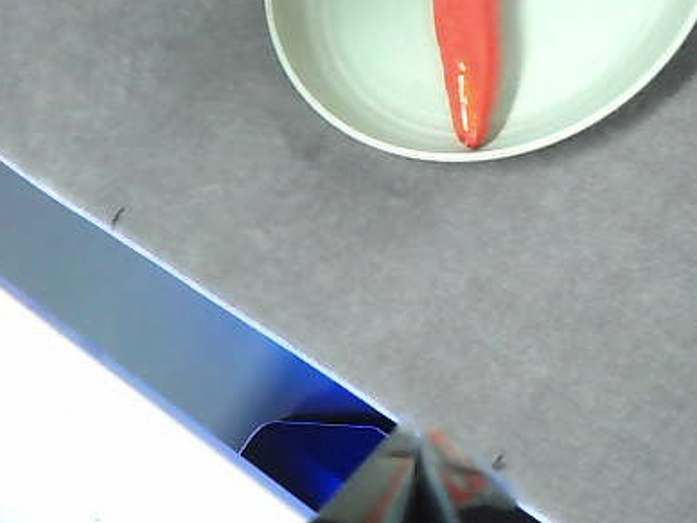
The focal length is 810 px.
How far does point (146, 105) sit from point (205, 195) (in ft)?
0.206

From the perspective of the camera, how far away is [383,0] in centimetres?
39.2

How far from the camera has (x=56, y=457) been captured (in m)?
0.391

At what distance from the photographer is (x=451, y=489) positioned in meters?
0.103

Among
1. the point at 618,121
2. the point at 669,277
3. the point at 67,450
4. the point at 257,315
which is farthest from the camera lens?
the point at 67,450

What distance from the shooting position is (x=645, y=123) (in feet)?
1.092

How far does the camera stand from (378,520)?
96mm

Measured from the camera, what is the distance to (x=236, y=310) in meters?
0.371

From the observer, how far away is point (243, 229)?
382mm

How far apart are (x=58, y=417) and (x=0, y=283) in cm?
8.9

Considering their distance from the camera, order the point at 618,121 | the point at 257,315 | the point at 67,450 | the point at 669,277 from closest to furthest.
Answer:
the point at 669,277 < the point at 618,121 < the point at 257,315 < the point at 67,450

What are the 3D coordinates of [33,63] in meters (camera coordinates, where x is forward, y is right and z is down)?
(0.451, -0.166, -0.104)

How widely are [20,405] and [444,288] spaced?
218 millimetres

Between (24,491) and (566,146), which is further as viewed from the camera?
(24,491)

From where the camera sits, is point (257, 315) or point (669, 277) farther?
point (257, 315)

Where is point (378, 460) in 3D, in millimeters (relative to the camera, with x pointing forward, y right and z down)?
(113, 4, 28)

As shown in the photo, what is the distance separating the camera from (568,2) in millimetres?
357

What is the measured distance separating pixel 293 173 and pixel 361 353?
94 millimetres

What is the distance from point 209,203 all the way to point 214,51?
0.267 ft

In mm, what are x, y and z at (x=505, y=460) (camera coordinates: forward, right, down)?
(314, 62, 79)

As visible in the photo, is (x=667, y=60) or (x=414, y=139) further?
(x=414, y=139)

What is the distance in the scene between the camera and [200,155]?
40.2 cm

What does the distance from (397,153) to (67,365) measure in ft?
0.649
